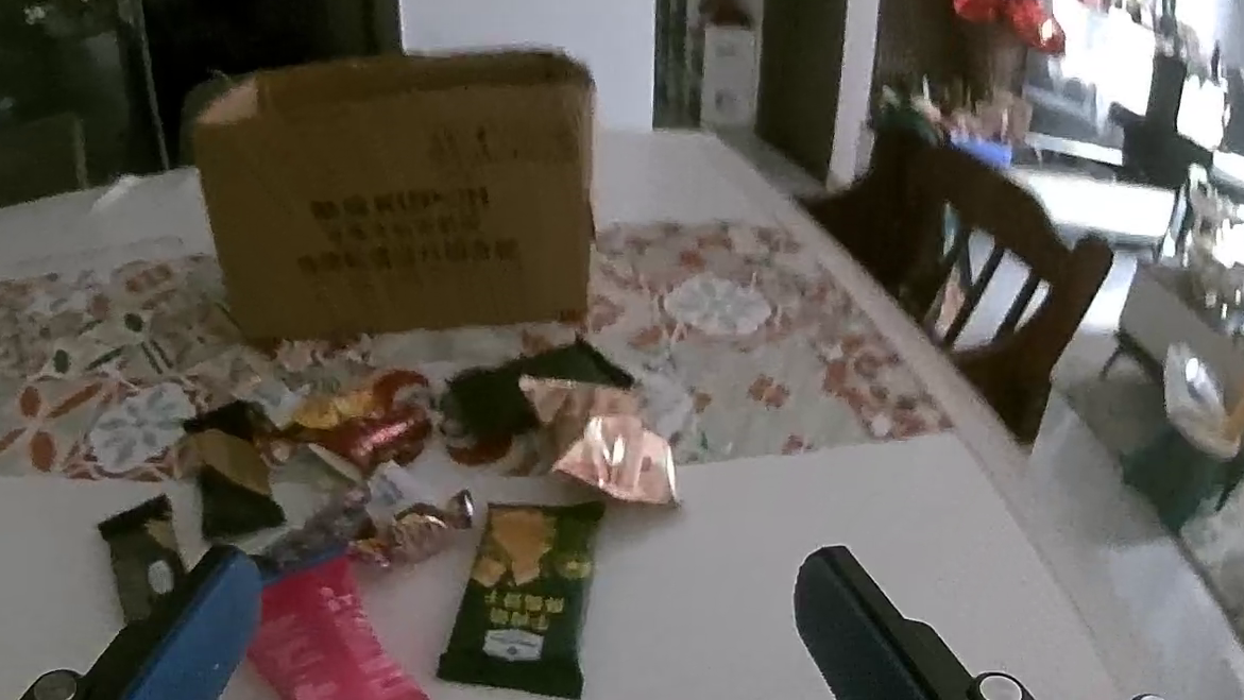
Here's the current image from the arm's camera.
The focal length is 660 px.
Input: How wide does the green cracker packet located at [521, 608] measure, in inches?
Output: Roughly 1.8 inches.
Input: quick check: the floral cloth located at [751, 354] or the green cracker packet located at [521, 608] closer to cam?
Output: The green cracker packet.
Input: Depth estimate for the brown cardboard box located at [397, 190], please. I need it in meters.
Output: Roughly 0.353 meters.
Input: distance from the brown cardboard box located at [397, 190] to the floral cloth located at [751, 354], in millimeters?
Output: Roughly 228 millimeters.
